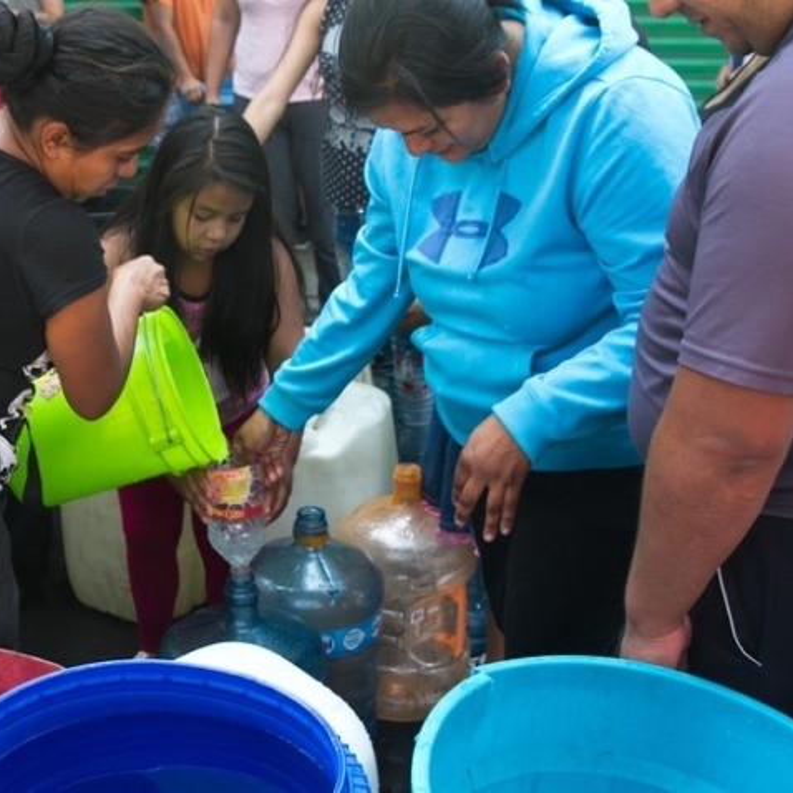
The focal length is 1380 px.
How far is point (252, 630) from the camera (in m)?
2.967
